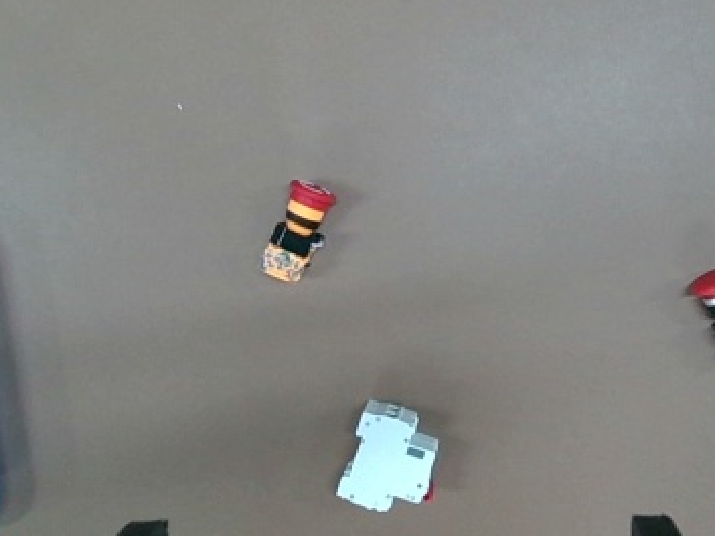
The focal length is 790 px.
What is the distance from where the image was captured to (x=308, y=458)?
673mm

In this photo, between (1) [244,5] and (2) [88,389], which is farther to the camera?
(2) [88,389]

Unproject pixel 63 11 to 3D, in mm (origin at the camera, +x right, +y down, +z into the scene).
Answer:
(-236, -209, 659)

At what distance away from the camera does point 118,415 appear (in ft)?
2.276

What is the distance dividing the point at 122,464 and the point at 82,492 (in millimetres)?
45

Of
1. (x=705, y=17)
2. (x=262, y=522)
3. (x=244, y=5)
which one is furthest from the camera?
(x=262, y=522)

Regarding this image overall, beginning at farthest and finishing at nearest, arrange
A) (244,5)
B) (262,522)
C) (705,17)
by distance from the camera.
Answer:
(262,522) → (244,5) → (705,17)

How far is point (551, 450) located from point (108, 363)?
0.379 metres

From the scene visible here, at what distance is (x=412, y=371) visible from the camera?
25.61 inches

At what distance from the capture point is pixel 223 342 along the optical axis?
26.46 inches

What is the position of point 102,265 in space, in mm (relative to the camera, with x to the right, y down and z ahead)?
(-210, -2, 680)

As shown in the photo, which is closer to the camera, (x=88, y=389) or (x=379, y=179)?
(x=379, y=179)

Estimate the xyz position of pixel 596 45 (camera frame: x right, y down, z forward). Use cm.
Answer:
(18.8, -17.6, 59.6)

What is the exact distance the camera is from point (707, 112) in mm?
588

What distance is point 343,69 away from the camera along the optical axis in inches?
24.78

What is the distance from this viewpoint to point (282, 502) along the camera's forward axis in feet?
2.235

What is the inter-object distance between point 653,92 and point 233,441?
449 mm

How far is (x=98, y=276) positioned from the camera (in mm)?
682

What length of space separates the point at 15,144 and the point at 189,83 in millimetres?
156

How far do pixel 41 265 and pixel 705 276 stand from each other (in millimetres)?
546

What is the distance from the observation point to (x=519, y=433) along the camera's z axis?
0.643 meters

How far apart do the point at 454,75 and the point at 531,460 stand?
1.056 feet

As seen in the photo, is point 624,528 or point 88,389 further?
point 88,389
